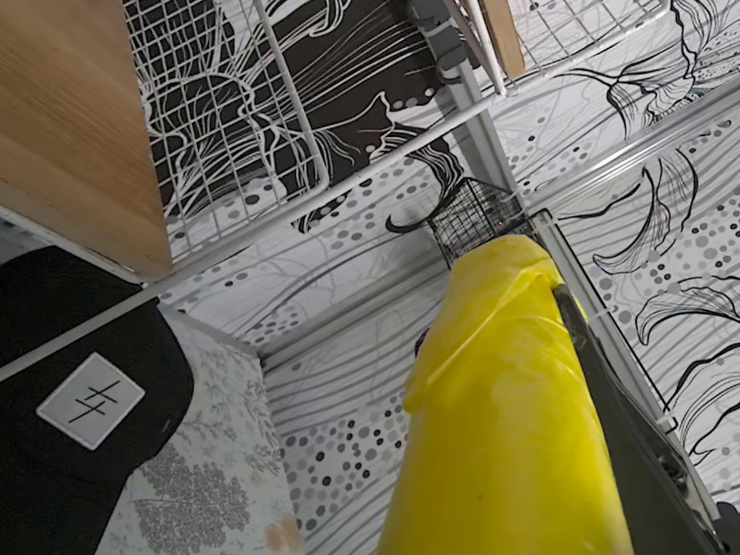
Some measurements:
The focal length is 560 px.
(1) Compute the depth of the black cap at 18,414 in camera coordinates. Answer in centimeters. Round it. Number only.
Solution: 46
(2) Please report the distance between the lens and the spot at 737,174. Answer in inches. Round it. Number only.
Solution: 28
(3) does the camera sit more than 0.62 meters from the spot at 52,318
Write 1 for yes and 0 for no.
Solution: 0
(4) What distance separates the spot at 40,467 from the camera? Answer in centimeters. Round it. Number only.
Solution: 47
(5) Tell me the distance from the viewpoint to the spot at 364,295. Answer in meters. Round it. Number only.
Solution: 0.89
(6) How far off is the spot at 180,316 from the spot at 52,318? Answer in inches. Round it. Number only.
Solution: 12
